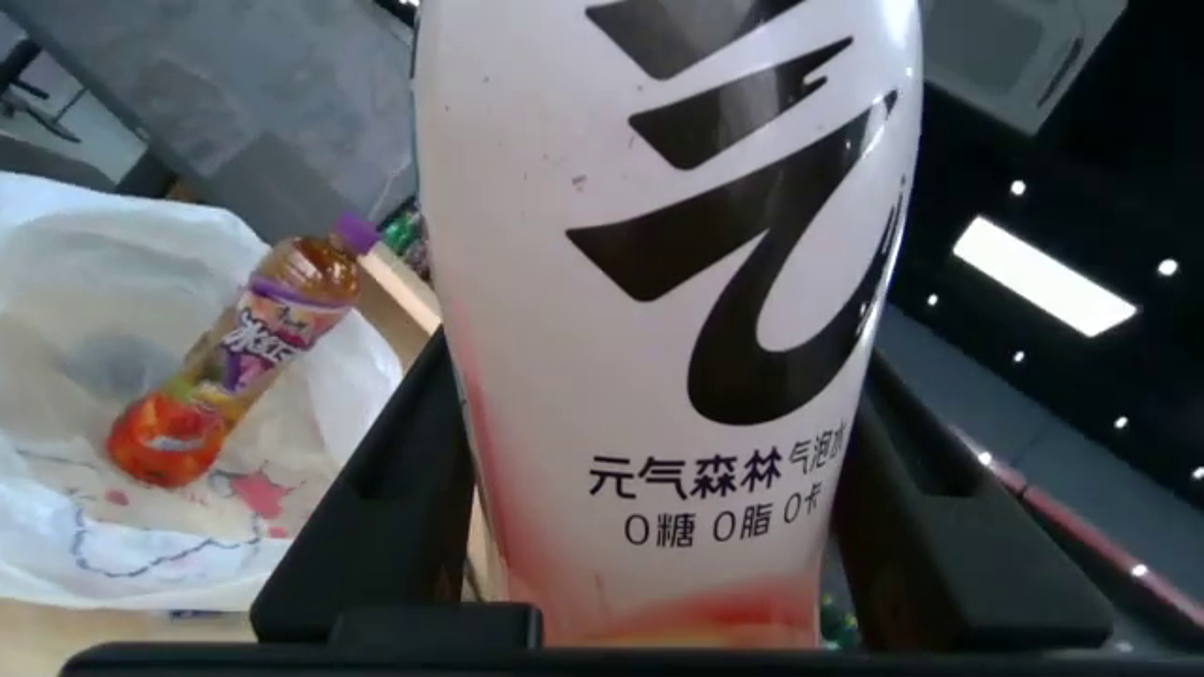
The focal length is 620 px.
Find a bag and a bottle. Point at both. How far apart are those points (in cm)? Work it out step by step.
Bag: at (123, 266), depth: about 42.7 cm
Bottle: at (298, 294), depth: about 40.1 cm
Difference in the image plane: about 13.9 cm
Depth difference = 42.7 - 40.1 = 2.6 cm
Distance = sqrt(difference in the image plane^2 + depth difference^2) = sqrt(13.9^2 + 2.6^2) = 14.1 cm
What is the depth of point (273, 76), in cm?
68.8
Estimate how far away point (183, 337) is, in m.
0.476
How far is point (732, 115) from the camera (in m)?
0.061
